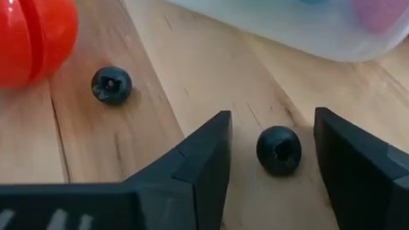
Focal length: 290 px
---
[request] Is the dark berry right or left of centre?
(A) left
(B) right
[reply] B
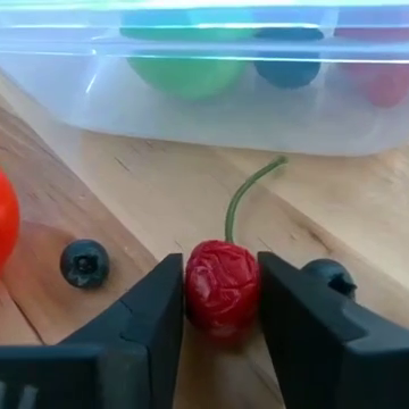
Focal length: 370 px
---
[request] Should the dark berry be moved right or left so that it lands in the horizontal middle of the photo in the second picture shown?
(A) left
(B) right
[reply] B
